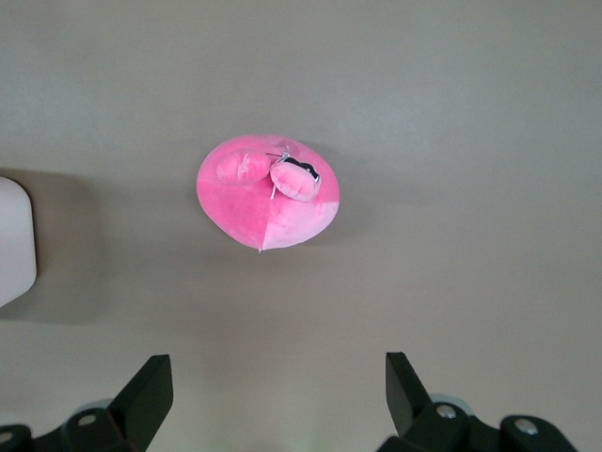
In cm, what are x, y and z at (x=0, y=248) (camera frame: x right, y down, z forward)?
(-42.0, 2.9, 50.0)

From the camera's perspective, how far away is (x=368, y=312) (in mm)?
596

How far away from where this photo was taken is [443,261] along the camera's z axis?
574 mm

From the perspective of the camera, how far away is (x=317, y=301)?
1.954 feet

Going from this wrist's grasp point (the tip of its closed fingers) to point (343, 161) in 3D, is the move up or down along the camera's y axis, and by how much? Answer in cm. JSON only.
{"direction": "up", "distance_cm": 15.9}

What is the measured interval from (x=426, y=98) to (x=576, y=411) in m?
0.59

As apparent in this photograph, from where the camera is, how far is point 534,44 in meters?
0.51

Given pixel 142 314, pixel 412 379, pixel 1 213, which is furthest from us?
pixel 142 314

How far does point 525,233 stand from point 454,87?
248mm

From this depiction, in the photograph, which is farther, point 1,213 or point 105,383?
point 105,383

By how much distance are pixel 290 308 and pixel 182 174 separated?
10.78 inches

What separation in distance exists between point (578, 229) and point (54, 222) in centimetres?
82.9

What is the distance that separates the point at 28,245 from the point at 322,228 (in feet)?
1.53

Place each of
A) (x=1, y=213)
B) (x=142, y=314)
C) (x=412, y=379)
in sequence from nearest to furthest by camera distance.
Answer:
1. (x=412, y=379)
2. (x=1, y=213)
3. (x=142, y=314)

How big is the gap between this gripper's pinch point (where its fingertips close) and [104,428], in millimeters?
78

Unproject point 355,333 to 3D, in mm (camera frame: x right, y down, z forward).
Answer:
(86, 177, 605)

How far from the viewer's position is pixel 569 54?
505 mm

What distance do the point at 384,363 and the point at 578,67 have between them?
52.9 centimetres

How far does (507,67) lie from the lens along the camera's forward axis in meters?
0.51

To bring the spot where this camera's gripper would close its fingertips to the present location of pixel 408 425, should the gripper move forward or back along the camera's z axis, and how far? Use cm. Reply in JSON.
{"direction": "back", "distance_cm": 4.5}

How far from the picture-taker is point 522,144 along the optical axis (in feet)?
1.75

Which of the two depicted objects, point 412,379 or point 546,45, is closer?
point 412,379

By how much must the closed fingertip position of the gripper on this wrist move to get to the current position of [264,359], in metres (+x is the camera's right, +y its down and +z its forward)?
(-0.055, 0.165, 0.457)

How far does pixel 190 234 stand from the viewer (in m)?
0.58

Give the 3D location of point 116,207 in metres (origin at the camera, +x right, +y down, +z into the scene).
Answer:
(-0.298, -0.032, 0.577)

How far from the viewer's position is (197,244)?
0.58 meters
